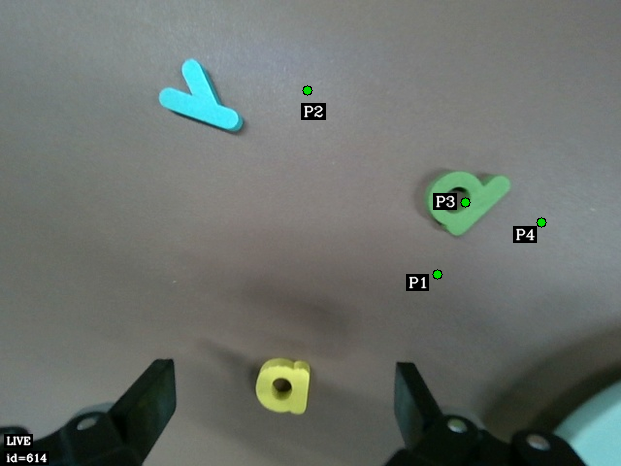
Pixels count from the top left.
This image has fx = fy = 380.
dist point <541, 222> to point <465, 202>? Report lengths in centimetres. About 3.8 cm.
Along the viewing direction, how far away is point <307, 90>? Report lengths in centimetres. About 16.1 cm.
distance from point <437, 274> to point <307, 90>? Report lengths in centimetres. About 10.1 cm.
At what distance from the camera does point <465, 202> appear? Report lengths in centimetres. About 16.2 cm.
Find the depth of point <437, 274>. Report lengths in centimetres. About 17.3 cm.
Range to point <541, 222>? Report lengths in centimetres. About 16.7 cm.
